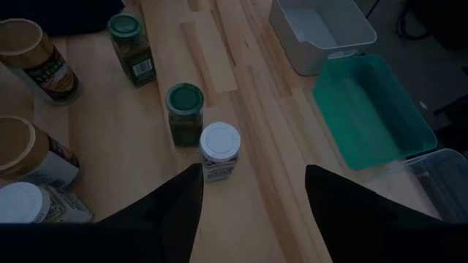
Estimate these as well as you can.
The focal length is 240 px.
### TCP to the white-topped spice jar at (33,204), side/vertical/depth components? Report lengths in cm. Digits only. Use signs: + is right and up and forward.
(-19.1, -7.8, 7.8)

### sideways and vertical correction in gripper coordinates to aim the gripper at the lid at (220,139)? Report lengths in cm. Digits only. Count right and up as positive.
(-2.7, -4.4)

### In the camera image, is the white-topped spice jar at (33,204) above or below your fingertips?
below

